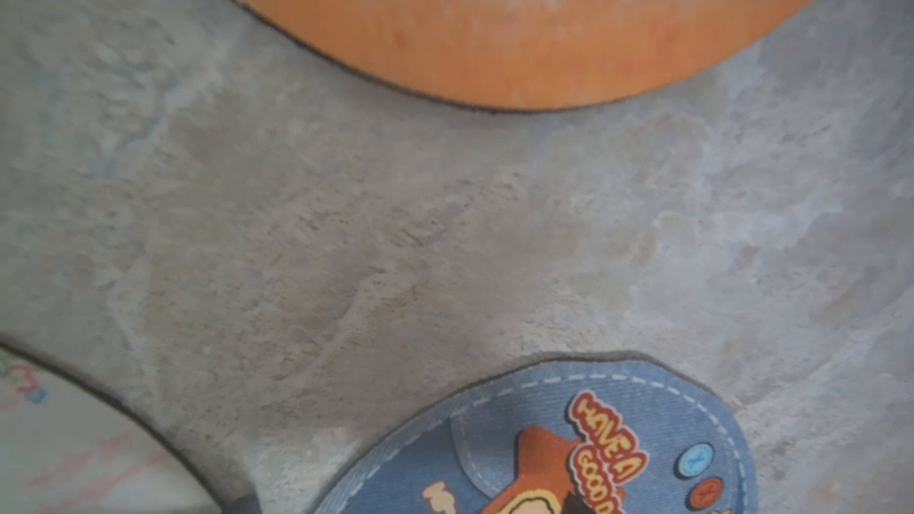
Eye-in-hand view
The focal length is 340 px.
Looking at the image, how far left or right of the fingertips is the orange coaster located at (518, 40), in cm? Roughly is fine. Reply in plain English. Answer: 2 centimetres right, approximately.
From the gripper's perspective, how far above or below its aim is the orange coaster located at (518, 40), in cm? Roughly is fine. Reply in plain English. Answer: Roughly 10 centimetres up.
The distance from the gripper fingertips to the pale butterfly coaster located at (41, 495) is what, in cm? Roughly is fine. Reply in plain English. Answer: Something like 9 centimetres.
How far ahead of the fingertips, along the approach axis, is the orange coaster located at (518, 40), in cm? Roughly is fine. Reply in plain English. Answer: Around 2 centimetres to go.
